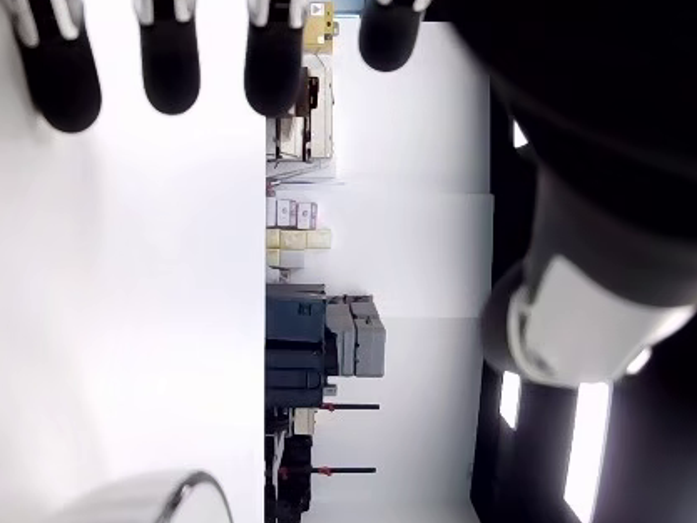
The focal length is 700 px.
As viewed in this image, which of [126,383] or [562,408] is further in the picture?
[562,408]

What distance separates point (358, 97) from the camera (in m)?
3.999

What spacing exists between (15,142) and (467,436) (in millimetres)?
4454

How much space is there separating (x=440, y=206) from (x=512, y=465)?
161.0 cm

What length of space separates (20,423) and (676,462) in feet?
9.625

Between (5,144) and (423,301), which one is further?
(423,301)

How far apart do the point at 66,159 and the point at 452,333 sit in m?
4.180

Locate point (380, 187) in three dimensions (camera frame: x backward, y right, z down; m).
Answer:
(-4.103, 0.190, -0.431)

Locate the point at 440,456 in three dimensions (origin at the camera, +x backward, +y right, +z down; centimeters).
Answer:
(-434.0, 60.8, 124.8)

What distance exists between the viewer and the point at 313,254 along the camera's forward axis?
4.098 meters

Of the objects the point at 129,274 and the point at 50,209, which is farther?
the point at 129,274

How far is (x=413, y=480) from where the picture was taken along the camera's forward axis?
4.340 metres

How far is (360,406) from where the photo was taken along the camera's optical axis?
421.7 centimetres

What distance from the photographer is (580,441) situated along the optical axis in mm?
3204

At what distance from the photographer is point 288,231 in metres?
4.056

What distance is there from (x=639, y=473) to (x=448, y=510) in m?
1.704

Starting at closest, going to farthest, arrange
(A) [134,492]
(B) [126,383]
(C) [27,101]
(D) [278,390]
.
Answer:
(A) [134,492], (C) [27,101], (B) [126,383], (D) [278,390]

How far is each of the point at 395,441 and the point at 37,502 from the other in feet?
14.182

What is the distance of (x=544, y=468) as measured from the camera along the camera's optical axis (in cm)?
360.5

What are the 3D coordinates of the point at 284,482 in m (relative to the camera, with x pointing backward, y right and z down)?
(-3.865, -0.349, 1.267)

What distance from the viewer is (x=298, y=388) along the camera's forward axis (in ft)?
11.450

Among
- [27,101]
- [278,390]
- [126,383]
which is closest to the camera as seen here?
[27,101]

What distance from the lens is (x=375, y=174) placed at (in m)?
4.086
